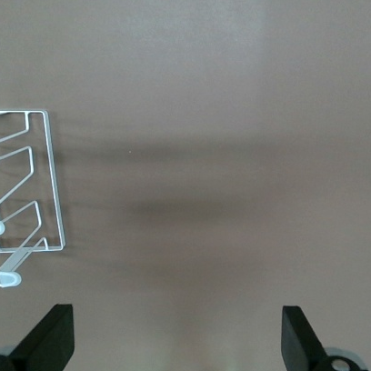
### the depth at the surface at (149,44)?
roughly 19.4 inches

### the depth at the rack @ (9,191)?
roughly 20.3 inches

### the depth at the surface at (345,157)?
roughly 21.4 inches

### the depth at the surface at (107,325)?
roughly 25.5 inches

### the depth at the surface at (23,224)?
roughly 23.0 inches

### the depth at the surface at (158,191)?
roughly 22.2 inches

